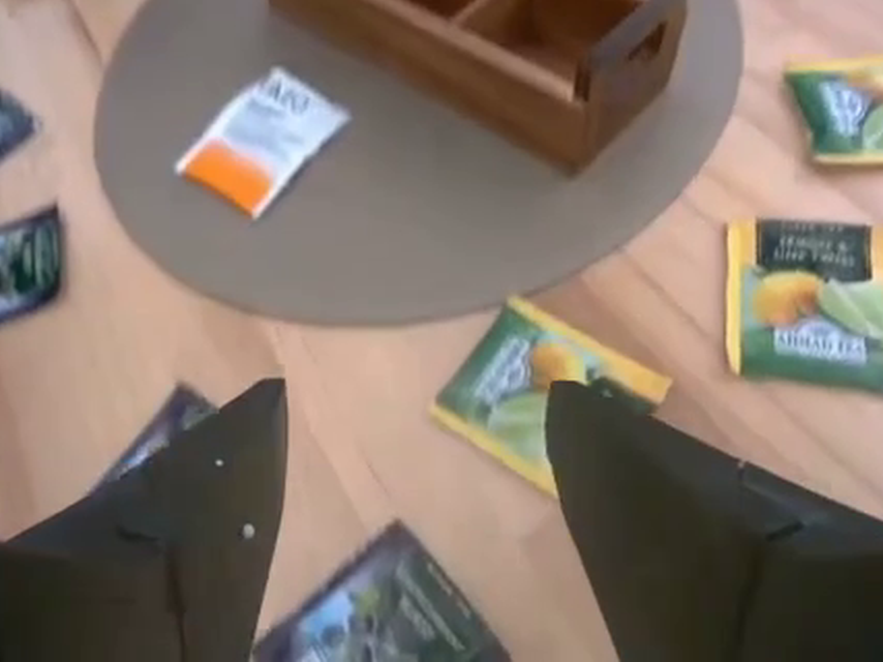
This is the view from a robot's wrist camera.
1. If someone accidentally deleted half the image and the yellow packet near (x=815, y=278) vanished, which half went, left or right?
Right
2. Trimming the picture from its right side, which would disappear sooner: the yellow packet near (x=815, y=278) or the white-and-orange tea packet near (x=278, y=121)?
The yellow packet
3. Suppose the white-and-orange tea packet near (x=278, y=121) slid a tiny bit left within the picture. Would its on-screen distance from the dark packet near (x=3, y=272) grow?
No
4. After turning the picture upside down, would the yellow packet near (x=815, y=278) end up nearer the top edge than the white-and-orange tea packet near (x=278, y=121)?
Yes
